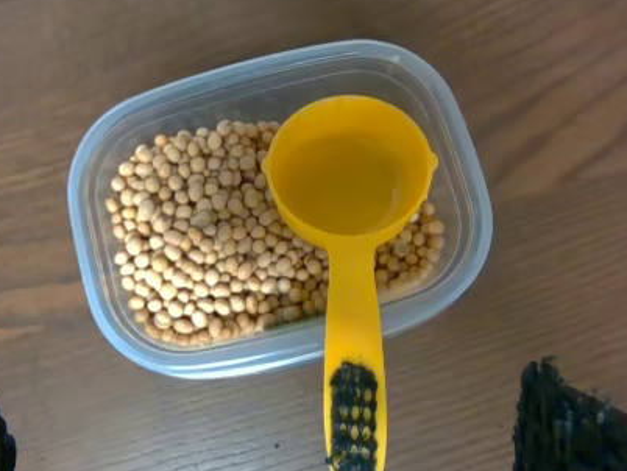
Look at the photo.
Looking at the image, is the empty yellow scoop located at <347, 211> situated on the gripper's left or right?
right
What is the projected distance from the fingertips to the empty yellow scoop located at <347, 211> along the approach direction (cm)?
12.3
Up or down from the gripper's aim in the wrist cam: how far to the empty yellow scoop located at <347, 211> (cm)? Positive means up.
+0.2
